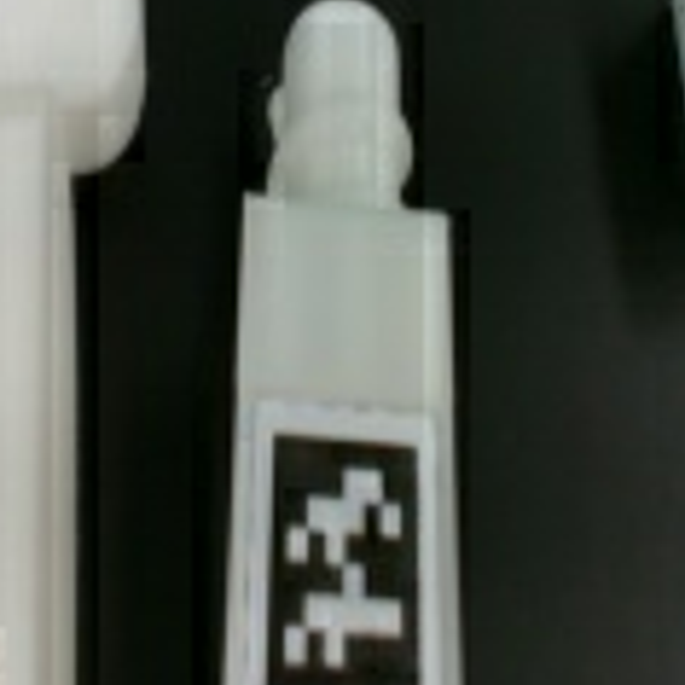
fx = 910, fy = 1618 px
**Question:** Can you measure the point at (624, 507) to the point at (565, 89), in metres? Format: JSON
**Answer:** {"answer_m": 0.049}

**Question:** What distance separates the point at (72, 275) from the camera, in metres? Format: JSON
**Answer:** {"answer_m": 0.148}

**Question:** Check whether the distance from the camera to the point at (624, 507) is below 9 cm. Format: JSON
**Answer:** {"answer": false}

